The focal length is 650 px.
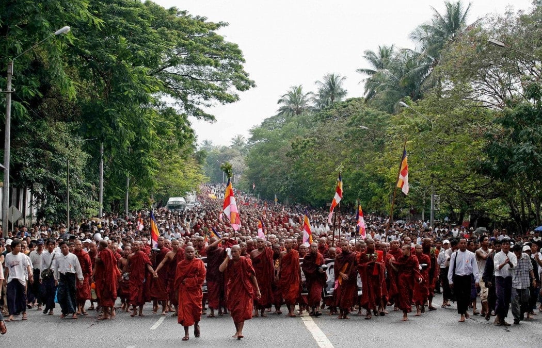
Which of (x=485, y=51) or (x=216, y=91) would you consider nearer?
(x=485, y=51)

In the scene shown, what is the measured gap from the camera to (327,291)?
14594mm

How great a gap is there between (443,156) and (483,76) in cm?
441

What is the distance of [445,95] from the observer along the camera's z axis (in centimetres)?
2936

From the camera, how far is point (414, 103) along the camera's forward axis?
135 ft

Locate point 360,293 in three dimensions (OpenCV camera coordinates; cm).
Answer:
(191, 255, 1398)

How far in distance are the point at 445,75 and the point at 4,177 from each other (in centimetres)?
1867

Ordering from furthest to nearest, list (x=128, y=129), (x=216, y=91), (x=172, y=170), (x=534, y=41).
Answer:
(x=172, y=170) > (x=216, y=91) > (x=128, y=129) > (x=534, y=41)

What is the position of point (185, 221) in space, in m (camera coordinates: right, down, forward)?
(-5.95, 3.31, 45.53)

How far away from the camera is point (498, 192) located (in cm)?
3023

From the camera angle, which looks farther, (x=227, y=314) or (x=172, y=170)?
(x=172, y=170)

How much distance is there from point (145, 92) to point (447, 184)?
49.1 ft

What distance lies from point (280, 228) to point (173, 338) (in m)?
15.9

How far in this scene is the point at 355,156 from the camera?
5153cm

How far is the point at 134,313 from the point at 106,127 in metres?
14.7

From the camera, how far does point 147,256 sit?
568 inches

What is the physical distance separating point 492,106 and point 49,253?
20.4 meters

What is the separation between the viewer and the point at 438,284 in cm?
2002

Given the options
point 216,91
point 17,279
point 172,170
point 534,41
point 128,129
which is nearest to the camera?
point 17,279

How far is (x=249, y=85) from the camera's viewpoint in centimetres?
4034

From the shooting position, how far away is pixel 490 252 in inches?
544

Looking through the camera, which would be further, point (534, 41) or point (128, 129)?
point (128, 129)

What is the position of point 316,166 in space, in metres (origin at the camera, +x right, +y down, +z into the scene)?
(4.23, -0.67, 60.56)
